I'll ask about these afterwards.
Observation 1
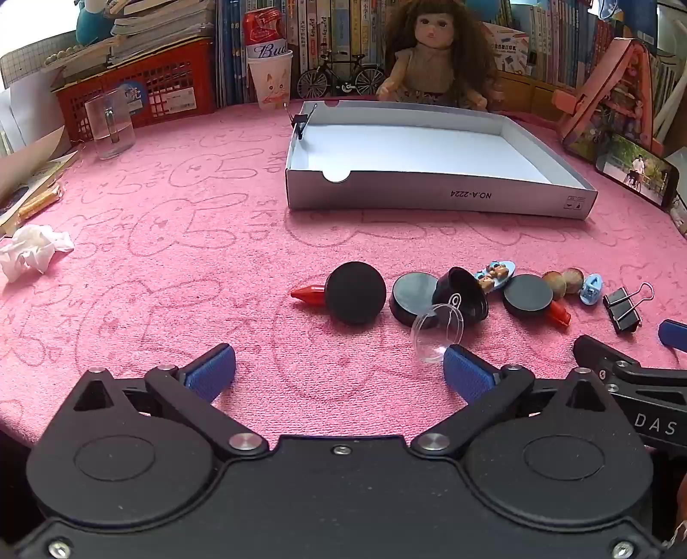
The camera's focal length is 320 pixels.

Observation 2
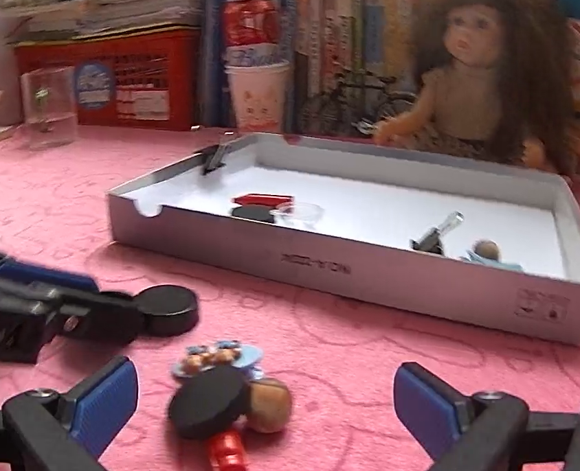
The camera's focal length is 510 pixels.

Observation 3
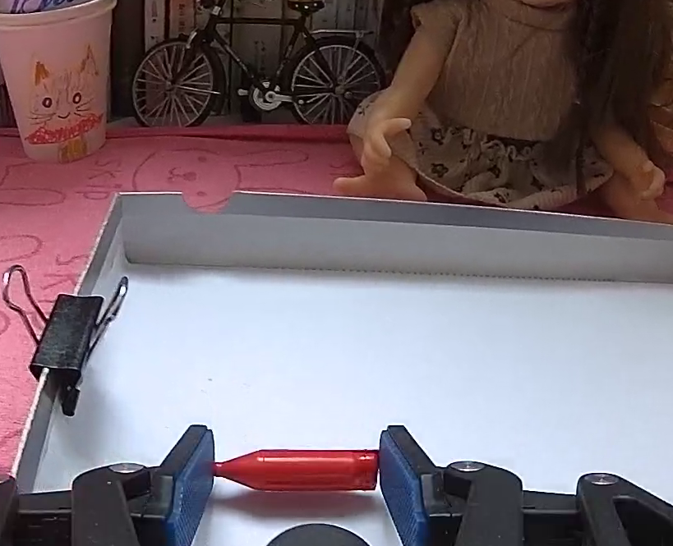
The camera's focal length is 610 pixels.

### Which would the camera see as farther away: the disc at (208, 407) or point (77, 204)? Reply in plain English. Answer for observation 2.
Point (77, 204) is the farther one.

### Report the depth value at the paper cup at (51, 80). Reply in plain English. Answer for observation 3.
Its depth is about 303 mm.

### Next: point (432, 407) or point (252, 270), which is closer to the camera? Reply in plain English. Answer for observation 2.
The nearer one is point (432, 407).

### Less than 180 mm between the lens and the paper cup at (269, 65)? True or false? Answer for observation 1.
False

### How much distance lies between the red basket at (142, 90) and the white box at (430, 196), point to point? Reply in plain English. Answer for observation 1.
581 mm or so.

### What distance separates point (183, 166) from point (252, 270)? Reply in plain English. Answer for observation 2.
I'd say 148 mm.

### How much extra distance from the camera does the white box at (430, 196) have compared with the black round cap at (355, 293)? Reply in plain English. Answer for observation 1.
The gap is 74 mm.

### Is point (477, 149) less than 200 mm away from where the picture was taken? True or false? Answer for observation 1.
False

